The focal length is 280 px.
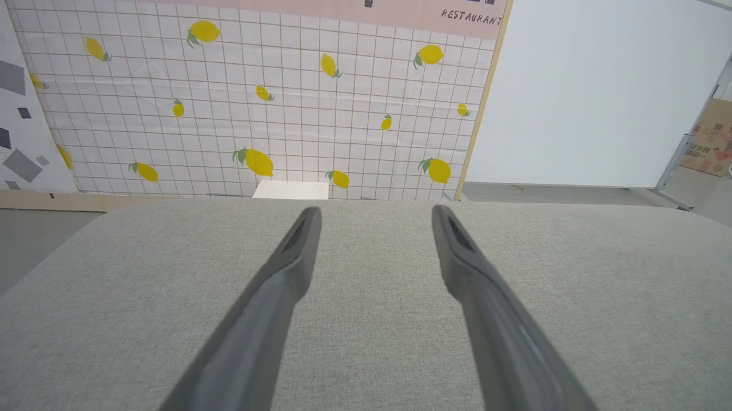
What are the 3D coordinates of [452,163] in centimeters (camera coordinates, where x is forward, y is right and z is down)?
(95.7, 29.9, -11.0)

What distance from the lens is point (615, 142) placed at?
1.201 meters

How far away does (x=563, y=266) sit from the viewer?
0.321 m

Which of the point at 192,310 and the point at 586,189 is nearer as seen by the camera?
the point at 192,310

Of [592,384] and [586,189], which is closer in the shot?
[592,384]

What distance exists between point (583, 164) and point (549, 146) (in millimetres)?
221

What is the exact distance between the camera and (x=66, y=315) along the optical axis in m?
0.224

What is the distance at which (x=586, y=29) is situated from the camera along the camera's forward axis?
957mm

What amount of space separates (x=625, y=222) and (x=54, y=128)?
4.489 feet

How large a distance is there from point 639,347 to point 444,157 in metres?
0.761

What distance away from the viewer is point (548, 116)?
3.624 feet

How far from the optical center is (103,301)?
241 mm

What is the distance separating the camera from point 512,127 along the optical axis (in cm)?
111.0

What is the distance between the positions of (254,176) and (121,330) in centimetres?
73.0

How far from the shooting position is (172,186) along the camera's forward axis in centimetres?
89.7

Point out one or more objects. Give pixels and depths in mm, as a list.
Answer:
- plain white board (601,91): 1075 mm
- white grid-lined wall panel (297,114): 825 mm

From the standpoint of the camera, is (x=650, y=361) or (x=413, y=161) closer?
(x=650, y=361)

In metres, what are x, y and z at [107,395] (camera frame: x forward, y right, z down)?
(0.176, -0.170, 0.133)
